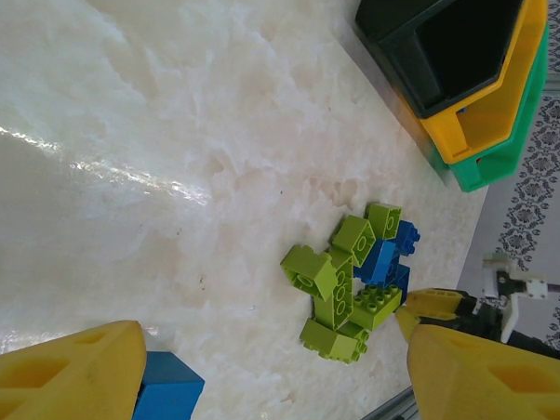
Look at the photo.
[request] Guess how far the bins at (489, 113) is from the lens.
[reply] Its depth is about 406 millimetres.
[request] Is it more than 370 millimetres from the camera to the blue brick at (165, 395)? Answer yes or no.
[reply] No.
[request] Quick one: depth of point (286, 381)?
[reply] Maybe 321 millimetres.
